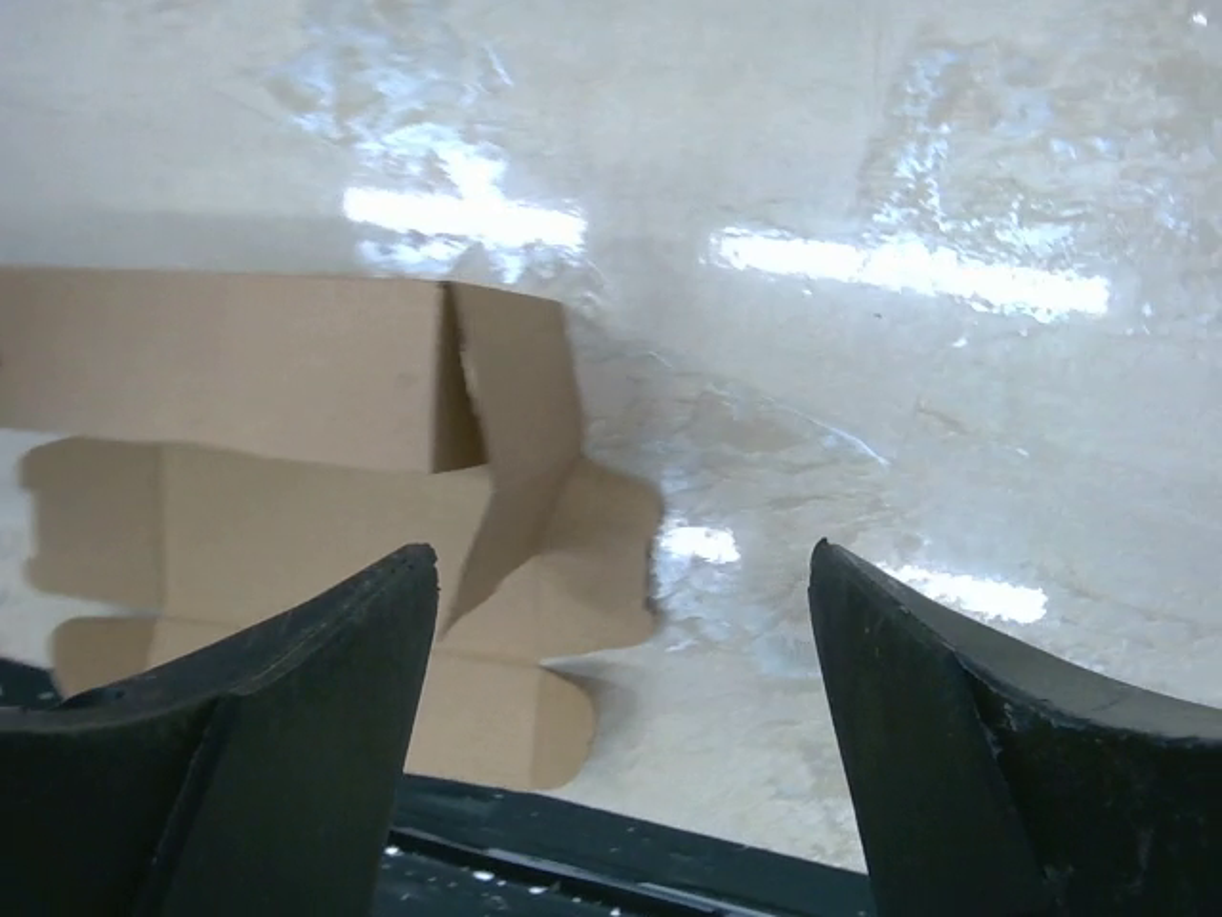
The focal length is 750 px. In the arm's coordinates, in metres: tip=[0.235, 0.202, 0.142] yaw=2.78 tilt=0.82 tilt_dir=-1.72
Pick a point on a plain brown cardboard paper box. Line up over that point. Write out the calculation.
Plain brown cardboard paper box: at (277, 430)
Spot straight below the gripper: (700, 490)
Offset right in the picture ≈ -0.102 m
Offset up in the picture ≈ 0.023 m
Picture right, in the arm's axes = (cos(yaw), sin(yaw)) = (cos(2.78), sin(2.78)) = (-0.935, 0.354)
Picture up, in the arm's axes = (-sin(yaw), cos(yaw)) = (-0.354, -0.935)
Move = offset right × picture right + offset up × picture up = -0.102 × (-0.935, 0.354) + 0.023 × (-0.354, -0.935) = (0.087, -0.058) m
Goal = tip + move = (0.235, 0.202) + (0.087, -0.058) = (0.322, 0.144) m
Distance to move = √(0.087² + (-0.058)²) = 0.105 m
Lined up before the move (within 0.02 m)? 0.105 ≥ 0.02, so no
